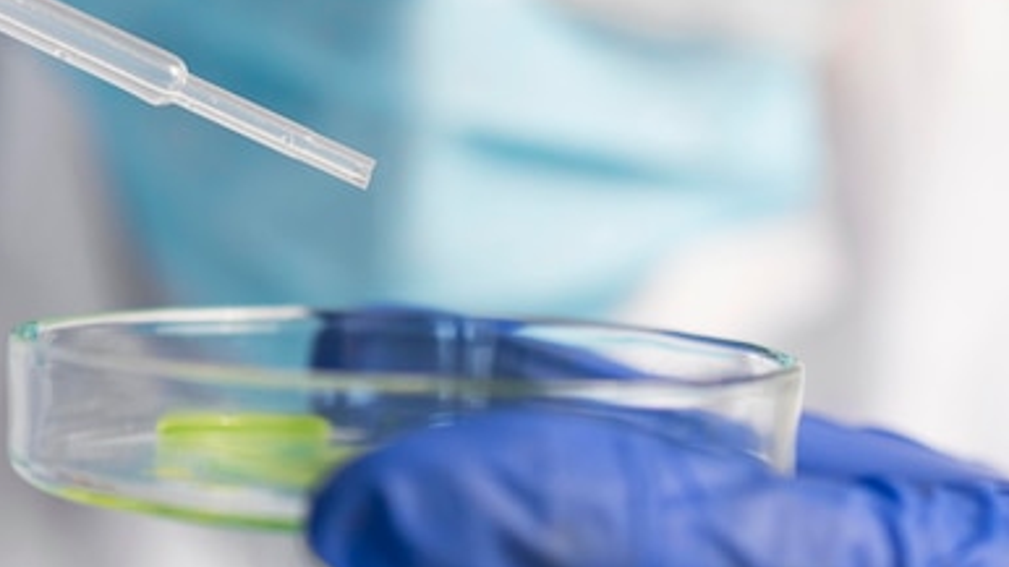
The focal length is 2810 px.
How much length does the petri dish @ (346, 401) have?
1) 3.4 in
2) 2.1 in
Answer: 1)
